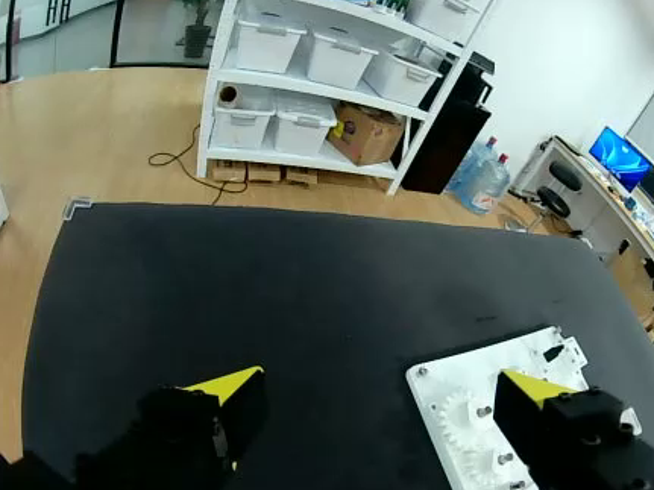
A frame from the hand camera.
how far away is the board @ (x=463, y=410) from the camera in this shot 24.2cm
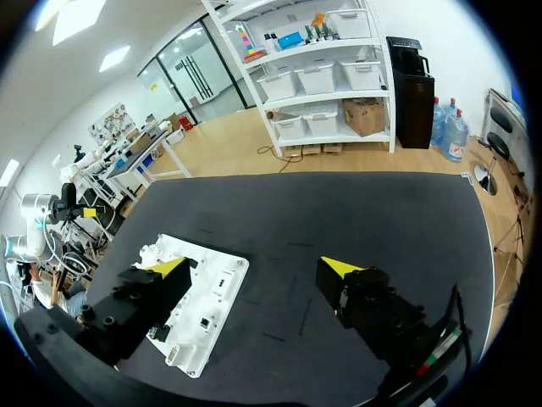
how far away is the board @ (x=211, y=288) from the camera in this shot 28.7cm
